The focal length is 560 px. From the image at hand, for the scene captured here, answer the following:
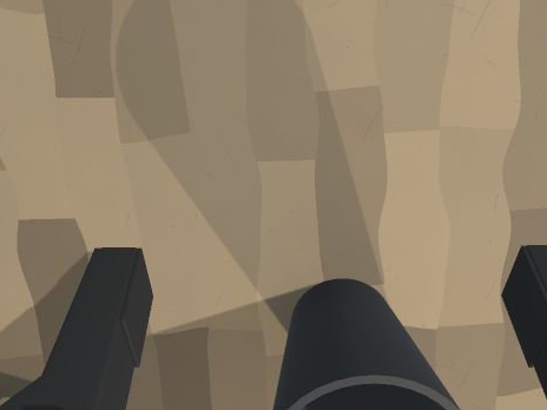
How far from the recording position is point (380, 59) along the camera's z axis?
24.2cm

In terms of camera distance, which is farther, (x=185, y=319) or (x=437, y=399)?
(x=185, y=319)

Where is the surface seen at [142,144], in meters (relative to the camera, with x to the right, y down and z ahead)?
(-0.060, -0.028, 0.254)

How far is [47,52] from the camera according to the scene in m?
0.243

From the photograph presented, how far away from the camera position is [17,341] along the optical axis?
0.285 m

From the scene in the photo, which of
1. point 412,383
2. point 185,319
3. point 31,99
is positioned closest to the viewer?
point 412,383

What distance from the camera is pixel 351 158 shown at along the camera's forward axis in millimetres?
255

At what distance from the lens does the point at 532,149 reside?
0.828ft

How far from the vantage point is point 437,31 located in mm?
238

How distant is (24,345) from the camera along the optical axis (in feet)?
0.936

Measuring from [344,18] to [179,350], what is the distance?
6.99 inches

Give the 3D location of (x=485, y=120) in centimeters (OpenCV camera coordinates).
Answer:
(9.3, -3.7, 24.9)

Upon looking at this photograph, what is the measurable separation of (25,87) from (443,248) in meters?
0.204

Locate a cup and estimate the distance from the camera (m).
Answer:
(355, 351), 0.194 m

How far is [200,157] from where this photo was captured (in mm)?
255

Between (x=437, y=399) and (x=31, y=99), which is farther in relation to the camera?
(x=31, y=99)

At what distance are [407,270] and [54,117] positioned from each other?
0.178 meters

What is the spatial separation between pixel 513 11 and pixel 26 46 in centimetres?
20.7
